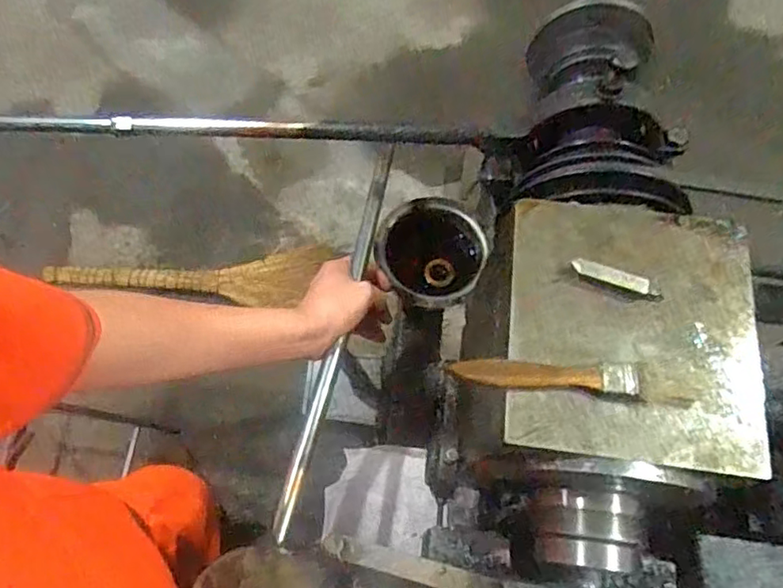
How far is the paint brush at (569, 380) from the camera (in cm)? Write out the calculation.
Edge pixels: (445, 369), (691, 394)
True size across the line of sight ~ 15.1 cm
Size in pixels = sqrt((691 - 445)**2 + (394 - 369)**2) = 247 px
Focal length ~ 590 px
Depth = focal length * true size / size in pixels = 590 * 15.1 / 247 = 36.1 cm
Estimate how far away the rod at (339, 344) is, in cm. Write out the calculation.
Edge pixels: (392, 145), (277, 545)
True size across the line of sight ~ 38.4 cm
Size in pixels = sqrt((392 - 277)**2 + (545 - 145)**2) = 416 px
Depth = focal length * true size / size in pixels = 590 * 38.4 / 416 = 54.5 cm
